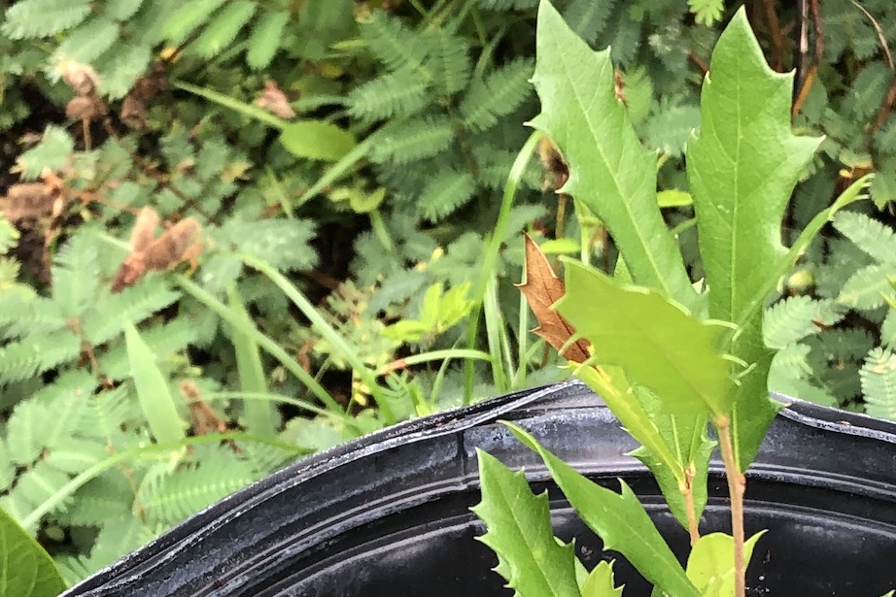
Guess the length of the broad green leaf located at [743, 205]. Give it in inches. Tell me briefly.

Around 3.1 in long.

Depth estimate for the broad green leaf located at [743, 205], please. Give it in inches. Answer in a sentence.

It's about 17.4 in away.

